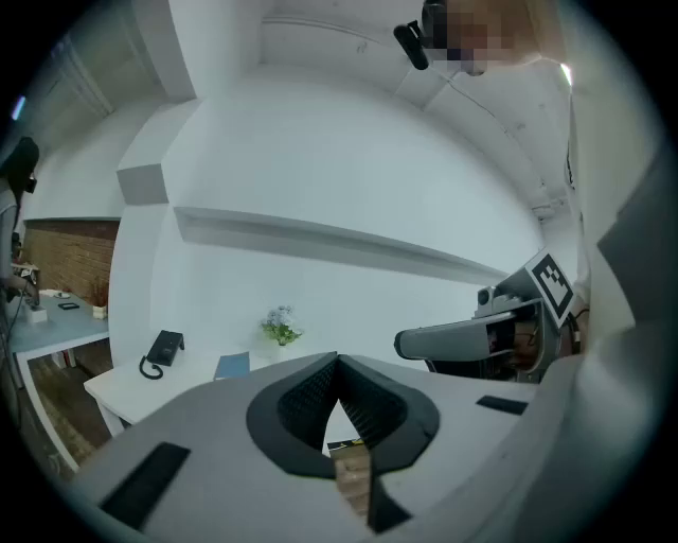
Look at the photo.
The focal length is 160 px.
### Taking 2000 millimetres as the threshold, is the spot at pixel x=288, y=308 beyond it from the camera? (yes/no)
no

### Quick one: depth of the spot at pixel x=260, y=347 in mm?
749

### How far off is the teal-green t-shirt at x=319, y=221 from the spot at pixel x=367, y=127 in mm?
no teal-green t-shirt visible

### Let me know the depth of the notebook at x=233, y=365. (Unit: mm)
588

